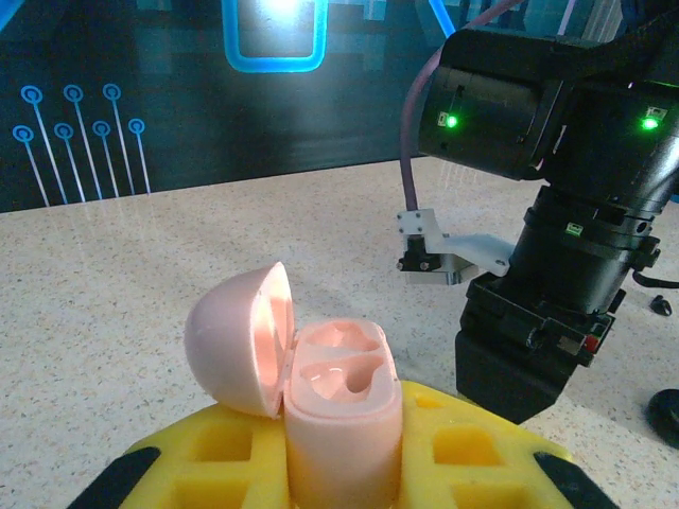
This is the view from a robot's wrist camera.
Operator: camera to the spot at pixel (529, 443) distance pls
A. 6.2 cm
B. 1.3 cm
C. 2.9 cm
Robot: A
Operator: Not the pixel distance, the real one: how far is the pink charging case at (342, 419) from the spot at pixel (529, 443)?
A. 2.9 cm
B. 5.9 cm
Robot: A
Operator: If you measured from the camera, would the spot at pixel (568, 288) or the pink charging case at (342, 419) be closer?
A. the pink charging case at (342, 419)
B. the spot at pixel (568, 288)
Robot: A
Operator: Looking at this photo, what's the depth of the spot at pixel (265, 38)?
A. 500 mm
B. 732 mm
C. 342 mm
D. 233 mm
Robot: A
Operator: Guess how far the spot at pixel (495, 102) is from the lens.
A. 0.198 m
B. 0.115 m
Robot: A
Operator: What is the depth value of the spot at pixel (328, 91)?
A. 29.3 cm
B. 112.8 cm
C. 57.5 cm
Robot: C
